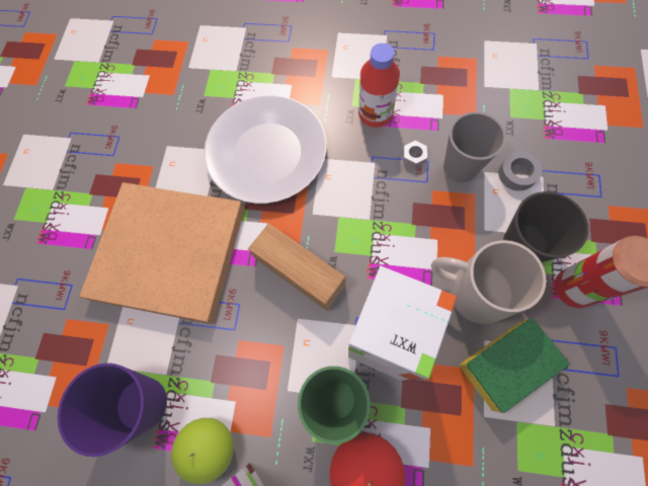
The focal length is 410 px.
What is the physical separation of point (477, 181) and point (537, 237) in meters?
0.11

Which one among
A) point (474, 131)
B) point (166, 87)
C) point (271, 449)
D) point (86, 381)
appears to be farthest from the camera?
point (166, 87)

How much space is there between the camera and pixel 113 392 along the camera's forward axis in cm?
50.9

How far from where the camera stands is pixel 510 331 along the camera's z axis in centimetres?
49.5

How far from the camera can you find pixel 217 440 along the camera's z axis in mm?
454

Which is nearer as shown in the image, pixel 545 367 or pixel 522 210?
pixel 545 367

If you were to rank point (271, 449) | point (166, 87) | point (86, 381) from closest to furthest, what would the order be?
point (86, 381) → point (271, 449) → point (166, 87)

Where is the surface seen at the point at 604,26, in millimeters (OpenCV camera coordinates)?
(455, -350, 670)

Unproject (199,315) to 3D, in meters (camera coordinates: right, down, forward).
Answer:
(-0.158, 0.092, 0.528)

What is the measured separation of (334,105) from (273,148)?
12.0cm

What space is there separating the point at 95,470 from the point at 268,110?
1.751 ft

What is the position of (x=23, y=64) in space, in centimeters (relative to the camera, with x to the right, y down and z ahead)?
(-51.5, -30.6, 70.9)

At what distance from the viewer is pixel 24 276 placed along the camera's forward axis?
1.919ft

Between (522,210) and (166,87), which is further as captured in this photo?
(166,87)

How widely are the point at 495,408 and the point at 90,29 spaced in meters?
0.87

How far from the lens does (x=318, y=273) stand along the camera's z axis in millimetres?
512

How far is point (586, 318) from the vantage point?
526mm

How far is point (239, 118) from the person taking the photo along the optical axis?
2.085ft

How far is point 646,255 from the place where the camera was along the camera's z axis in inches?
16.28

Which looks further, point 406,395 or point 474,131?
point 474,131

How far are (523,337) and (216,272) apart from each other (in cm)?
38.9

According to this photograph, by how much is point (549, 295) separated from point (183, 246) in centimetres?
48.7

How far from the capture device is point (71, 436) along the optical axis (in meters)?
0.43
